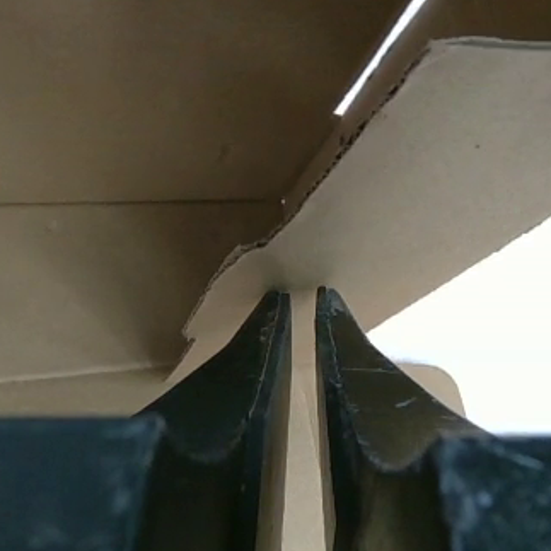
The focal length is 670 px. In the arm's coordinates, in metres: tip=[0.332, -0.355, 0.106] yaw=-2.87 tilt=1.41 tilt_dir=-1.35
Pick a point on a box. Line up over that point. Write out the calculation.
Box: at (2, 266)
Spot straight below the gripper: (301, 306)
Offset right in the picture ≈ -0.075 m
Offset up in the picture ≈ 0.031 m
Picture right, in the arm's axes = (cos(yaw), sin(yaw)) = (cos(-2.87), sin(-2.87)) = (-0.963, -0.268)
Picture up, in the arm's axes = (-sin(yaw), cos(yaw)) = (0.268, -0.963)
Move = offset right × picture right + offset up × picture up = -0.075 × (-0.963, -0.268) + 0.031 × (0.268, -0.963) = (0.081, -0.010) m
Target = tip + move = (0.332, -0.355) + (0.081, -0.010) = (0.413, -0.365) m
Distance to move = √(0.081² + (-0.010)²) = 0.082 m
Lined up to begin with (within 0.02 m)? 0.082 ≥ 0.02, so no
